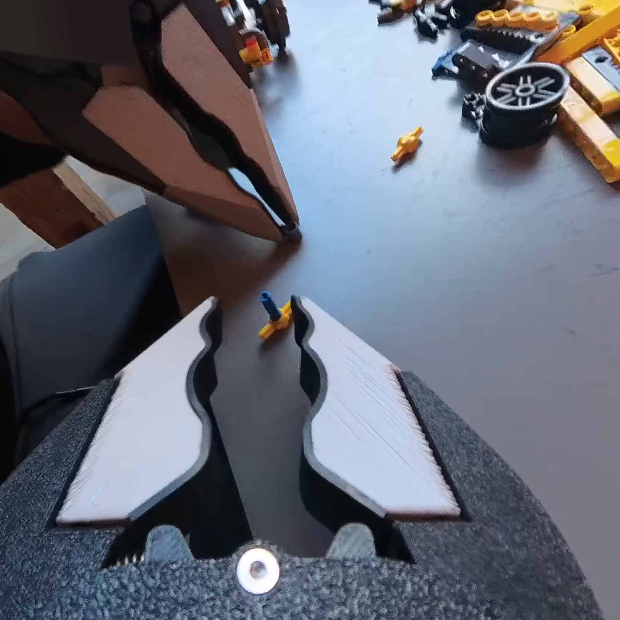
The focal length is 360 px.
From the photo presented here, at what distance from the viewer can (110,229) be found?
42.2cm

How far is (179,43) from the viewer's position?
6.15 inches

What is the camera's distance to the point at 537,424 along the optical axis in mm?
129

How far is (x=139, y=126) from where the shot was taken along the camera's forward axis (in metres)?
0.15

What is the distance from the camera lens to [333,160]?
0.22 meters

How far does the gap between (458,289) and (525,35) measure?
15.4cm

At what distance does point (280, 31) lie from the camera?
27.8cm

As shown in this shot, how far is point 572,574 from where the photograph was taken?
5.8 centimetres

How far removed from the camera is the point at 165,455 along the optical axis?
6.7cm

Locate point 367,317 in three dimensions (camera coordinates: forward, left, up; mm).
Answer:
(164, -24, -4)

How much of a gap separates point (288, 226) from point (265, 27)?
185 mm

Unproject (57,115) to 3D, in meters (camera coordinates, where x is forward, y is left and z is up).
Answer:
(0.137, 0.100, 0.076)

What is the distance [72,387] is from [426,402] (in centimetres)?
33.2

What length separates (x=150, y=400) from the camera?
0.265 ft

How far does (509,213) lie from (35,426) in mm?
364

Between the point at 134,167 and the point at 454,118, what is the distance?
0.547ft

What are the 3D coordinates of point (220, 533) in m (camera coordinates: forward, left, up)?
(0.133, 0.036, -0.088)

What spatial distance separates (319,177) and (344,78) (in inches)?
3.52
